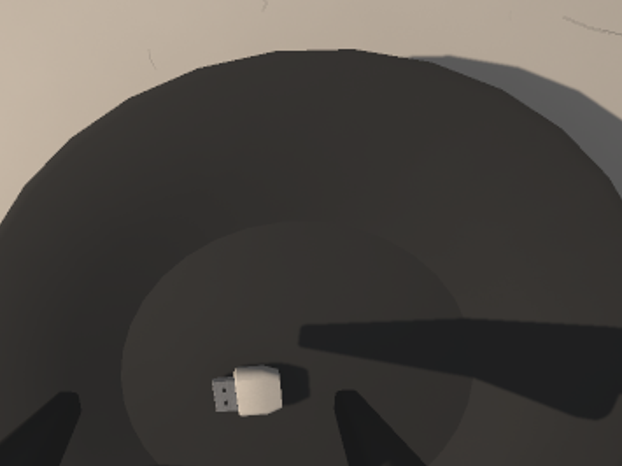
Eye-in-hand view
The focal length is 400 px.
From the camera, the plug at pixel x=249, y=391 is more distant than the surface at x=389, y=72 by 31 mm.
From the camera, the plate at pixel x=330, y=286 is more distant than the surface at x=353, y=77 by 33 mm.
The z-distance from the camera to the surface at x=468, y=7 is 139 mm.
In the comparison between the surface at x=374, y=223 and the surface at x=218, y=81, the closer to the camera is the surface at x=218, y=81.
